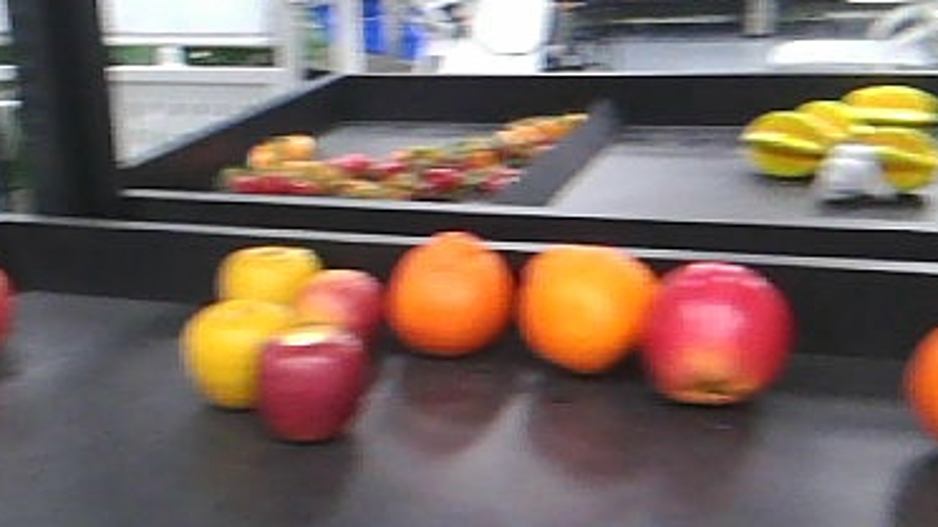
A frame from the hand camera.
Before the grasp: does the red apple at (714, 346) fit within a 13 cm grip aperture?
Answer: yep
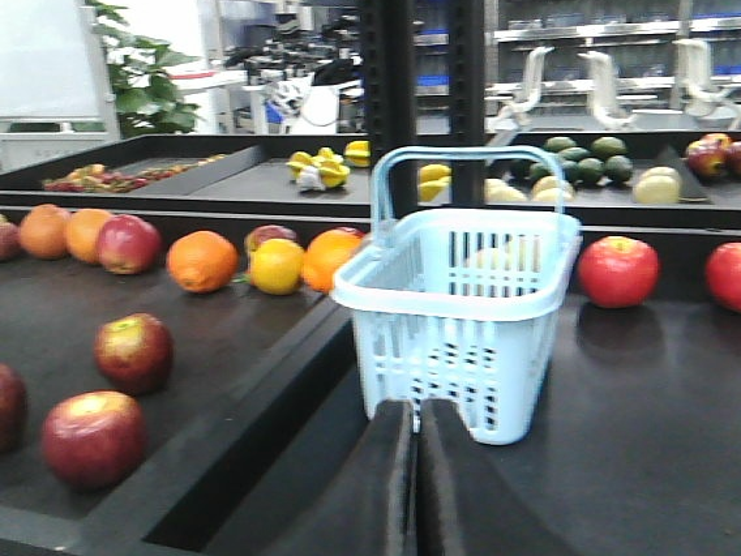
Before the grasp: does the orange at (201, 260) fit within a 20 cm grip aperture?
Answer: yep
